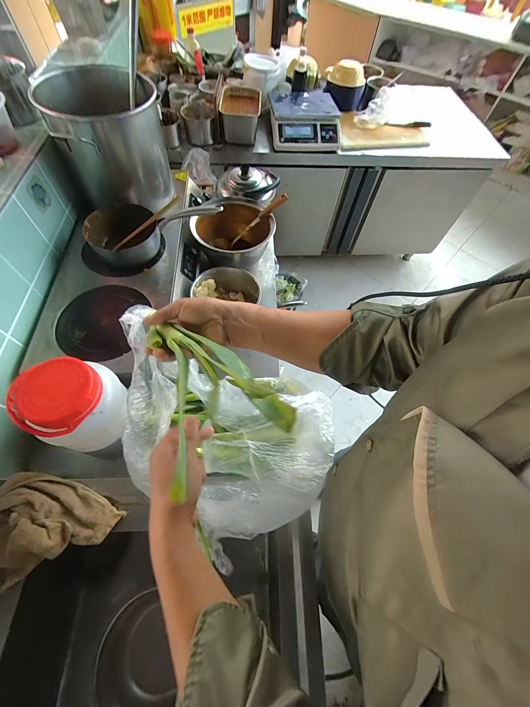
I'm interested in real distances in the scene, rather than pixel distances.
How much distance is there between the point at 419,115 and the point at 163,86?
1.28 metres

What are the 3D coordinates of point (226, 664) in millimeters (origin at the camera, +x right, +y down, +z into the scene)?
(-32, 259, 230)

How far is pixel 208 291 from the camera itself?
91.6cm

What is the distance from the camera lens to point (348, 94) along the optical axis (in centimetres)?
145.3

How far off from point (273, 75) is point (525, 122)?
1628 millimetres

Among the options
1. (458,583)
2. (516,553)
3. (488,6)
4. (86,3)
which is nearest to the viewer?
(516,553)

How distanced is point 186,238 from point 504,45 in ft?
7.09

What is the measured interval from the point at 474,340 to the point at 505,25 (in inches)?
102.21

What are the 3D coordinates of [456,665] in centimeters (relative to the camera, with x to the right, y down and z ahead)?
(9.6, 15.6, 13.8)

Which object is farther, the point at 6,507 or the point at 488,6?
the point at 488,6

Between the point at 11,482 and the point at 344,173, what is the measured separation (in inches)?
67.28

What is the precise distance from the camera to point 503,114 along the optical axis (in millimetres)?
1735

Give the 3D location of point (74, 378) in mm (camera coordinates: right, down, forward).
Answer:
(-357, 46, 519)

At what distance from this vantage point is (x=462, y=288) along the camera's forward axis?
0.791ft

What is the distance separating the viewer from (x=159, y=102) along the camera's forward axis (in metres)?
1.29

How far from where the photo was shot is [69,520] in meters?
0.55

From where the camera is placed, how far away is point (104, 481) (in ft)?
2.02

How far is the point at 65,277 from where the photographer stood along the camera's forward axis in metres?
0.79

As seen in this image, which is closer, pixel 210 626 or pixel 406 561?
pixel 406 561

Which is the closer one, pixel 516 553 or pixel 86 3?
pixel 516 553

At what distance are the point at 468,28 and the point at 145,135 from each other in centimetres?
221.8

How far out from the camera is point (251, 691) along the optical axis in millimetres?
225

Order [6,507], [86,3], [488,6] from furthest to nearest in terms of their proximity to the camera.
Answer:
[488,6], [86,3], [6,507]
